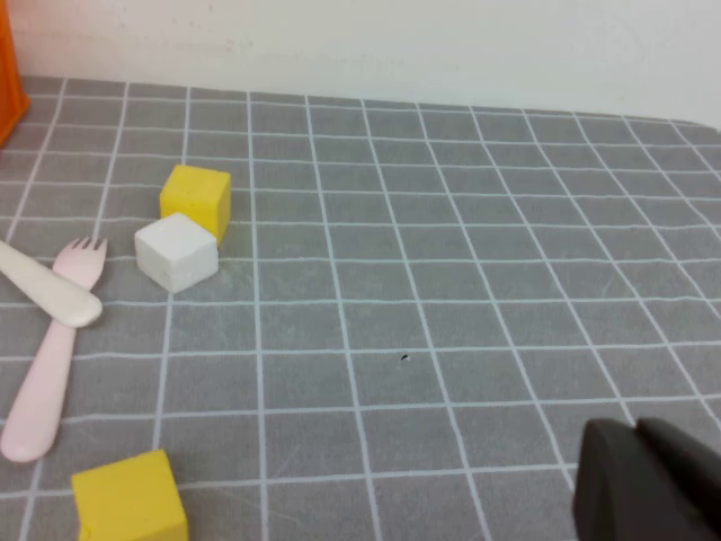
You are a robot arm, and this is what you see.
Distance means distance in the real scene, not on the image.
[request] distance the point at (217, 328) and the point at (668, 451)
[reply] Approximately 0.297 m
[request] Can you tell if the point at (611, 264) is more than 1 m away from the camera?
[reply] No
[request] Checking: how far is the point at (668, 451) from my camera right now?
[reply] Approximately 0.101 m
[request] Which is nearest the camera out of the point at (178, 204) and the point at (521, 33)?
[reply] The point at (178, 204)
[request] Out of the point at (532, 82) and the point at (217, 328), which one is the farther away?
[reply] The point at (532, 82)
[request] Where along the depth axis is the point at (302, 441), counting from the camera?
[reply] Approximately 0.325 m
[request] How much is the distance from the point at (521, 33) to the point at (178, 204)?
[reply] Approximately 0.336 m
